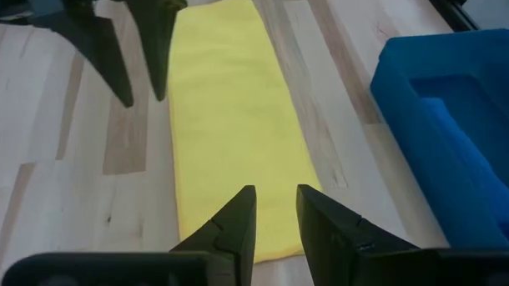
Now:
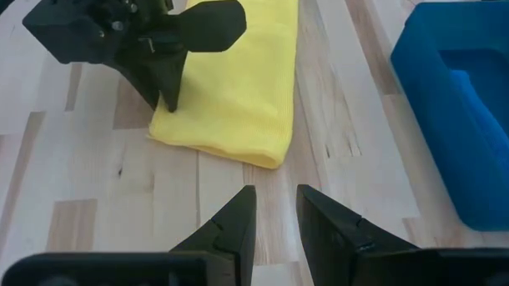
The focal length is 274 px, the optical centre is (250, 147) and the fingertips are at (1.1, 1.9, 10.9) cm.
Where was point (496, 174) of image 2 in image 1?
[477, 202]
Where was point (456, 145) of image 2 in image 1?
[438, 172]
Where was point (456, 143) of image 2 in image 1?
[437, 170]
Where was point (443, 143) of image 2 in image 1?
[425, 169]
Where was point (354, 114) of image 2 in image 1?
[338, 146]
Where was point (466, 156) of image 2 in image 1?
[447, 183]
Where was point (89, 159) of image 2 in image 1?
[79, 207]
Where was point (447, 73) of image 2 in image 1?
[420, 101]
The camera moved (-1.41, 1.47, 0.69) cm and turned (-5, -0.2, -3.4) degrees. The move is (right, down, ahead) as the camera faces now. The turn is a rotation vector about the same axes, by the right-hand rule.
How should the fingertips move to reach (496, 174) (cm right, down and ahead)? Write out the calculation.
In image 1: (477, 202)
Lens distortion: small
Corrected for the turn = (477, 202) rotated by (5, 0.2, 3.4) degrees = (472, 191)
Parallax in x = 472 - 496 = -24 px
Pixels from centre = 472 - 250 = 222 px
Depth = (focal length × move right - pixels from centre × move ahead) / parallax = (274 × (-1.41) - 222 × 0.69) / (-24) = (-386.34 - 153.18) / (-24) = -539.52 / (-24) = 22.5 cm
Right of the camera ≈ 20.5 cm
Down from the camera ≈ 2.2 cm
Offset = (right, down, depth) - fingertips = (20.5, 2.2, 22.5) - (1.1, 1.9, 10.9) = (19.4, 0.3, 11.6) cm
Would closing now pinch that exact spot? no
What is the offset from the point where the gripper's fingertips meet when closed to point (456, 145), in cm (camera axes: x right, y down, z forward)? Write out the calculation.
In image 1: (438, 172)
Lens distortion: small
Corrected for the turn = (438, 172) rotated by (5, 0.2, 3.4) degrees = (437, 159)
Parallax in x = 437 - 456 = -19 px
Pixels from centre = 437 - 250 = 187 px
Depth = (focal length × move right - pixels from centre × move ahead) / parallax = (274 × (-1.41) - 187 × 0.69) / (-19) = (-386.34 - 129.03) / (-19) = -515.37 / (-19) = 27.1 cm
Right of the camera ≈ 20.7 cm
Down from the camera ≈ -0.2 cm
Offset = (right, down, depth) - fingertips = (20.7, -0.2, 27.1) - (1.1, 1.9, 10.9) = (19.6, -2.1, 16.2) cm
Would closing now pinch that exact spot? no
